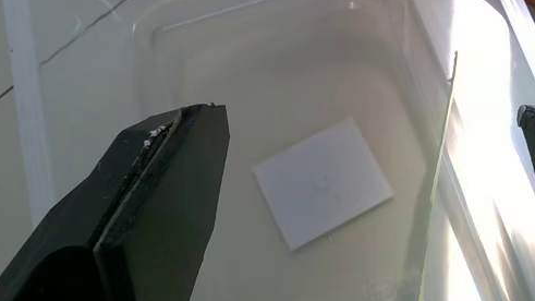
> Suppose the white label at (321, 183) leans over sideways onto the note at (437, 169). Which side of the white label at (321, 183) should be propped, left or right, camera's view?
Options: left | right
right
> Which side of the white label at (321, 183) would I tap, left or right as seen in the image, to move it closer to the note at (437, 169)?
Options: left | right
left
